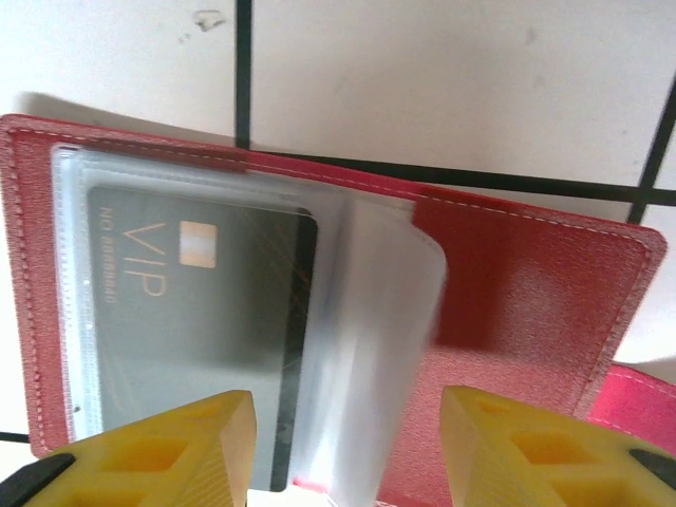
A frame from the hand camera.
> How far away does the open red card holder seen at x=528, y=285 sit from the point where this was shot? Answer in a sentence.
From the viewpoint of this photo, the open red card holder seen at x=528, y=285 is 10.7 cm away.
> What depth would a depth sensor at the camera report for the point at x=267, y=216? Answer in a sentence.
The range from the camera to the point at x=267, y=216 is 9.9 cm.
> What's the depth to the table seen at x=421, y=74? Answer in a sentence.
The table seen at x=421, y=74 lies at roughly 9.5 cm from the camera.
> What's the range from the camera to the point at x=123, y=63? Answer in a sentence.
Along the camera's viewing axis, the point at x=123, y=63 is 9.7 cm out.
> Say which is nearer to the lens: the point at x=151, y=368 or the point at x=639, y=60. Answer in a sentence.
In this photo, of the point at x=151, y=368 and the point at x=639, y=60, the one closer to the camera is the point at x=639, y=60.
